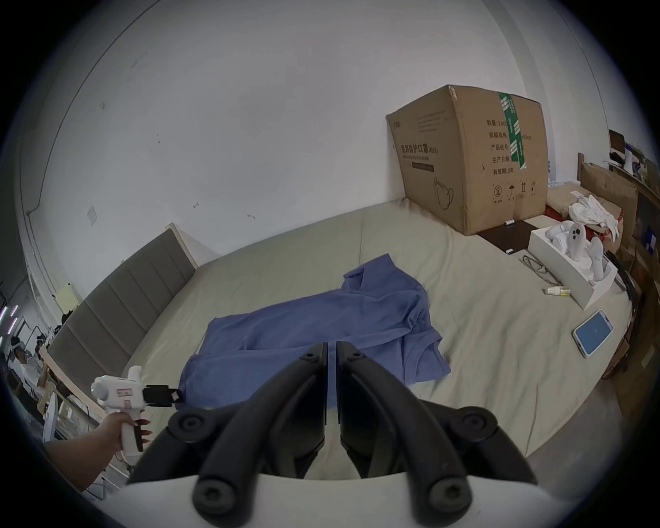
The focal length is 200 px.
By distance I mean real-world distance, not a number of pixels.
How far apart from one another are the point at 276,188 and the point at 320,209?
0.281m

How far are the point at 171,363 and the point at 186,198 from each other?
1.025 m

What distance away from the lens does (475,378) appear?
0.737ft

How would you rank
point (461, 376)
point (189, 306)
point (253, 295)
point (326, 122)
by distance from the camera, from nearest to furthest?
point (461, 376) → point (253, 295) → point (189, 306) → point (326, 122)

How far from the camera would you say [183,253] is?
1.111 meters

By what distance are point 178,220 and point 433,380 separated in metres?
1.542

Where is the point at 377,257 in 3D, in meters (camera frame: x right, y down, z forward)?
(0.151, -0.022, 0.608)

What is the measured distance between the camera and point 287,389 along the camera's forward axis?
65 mm

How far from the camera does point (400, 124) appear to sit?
746 millimetres

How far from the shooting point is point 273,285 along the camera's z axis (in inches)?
25.98

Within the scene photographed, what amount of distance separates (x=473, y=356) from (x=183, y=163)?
1.538 m

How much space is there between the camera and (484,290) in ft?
1.176

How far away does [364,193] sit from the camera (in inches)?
41.93

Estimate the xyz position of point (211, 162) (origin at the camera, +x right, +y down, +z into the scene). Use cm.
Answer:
(-69.4, -59.9, 90.9)

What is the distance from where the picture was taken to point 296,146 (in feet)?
3.003

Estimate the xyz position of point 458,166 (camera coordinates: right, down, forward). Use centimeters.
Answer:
(40.4, -30.6, 47.5)

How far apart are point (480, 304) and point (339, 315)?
32.1 cm

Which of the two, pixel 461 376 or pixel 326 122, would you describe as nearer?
pixel 461 376

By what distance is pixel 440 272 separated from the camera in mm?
461

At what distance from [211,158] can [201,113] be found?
0.308 metres

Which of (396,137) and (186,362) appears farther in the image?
(396,137)

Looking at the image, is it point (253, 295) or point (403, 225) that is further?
point (403, 225)

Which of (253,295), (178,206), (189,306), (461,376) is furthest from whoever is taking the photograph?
(178,206)
